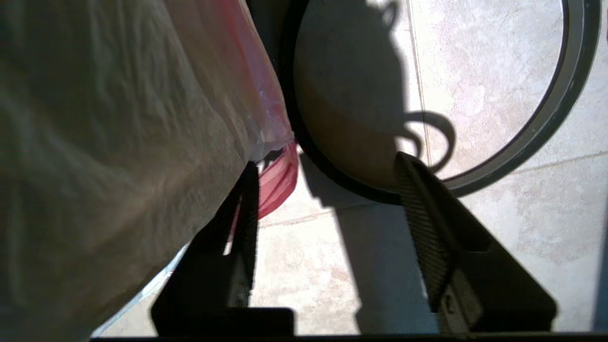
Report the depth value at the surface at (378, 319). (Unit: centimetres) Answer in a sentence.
The surface at (378, 319) has a depth from the camera of 39.5 cm.

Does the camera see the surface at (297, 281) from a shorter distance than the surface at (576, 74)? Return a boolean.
False

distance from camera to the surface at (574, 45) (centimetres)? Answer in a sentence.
Along the camera's viewing axis, the surface at (574, 45) is 24.7 cm out.

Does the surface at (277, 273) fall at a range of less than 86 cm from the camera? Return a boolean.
True

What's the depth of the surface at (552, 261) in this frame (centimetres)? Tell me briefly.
The depth at the surface at (552, 261) is 34.8 cm.

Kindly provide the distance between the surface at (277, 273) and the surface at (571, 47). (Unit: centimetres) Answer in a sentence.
In the real scene, the surface at (277, 273) and the surface at (571, 47) are separated by 35.7 cm, point to point.

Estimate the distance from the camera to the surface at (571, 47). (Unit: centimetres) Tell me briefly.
The surface at (571, 47) is at a depth of 24.9 cm.

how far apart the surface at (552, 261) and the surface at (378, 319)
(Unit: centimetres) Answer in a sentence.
The surface at (378, 319) lies at a distance from the surface at (552, 261) of about 21.4 cm.

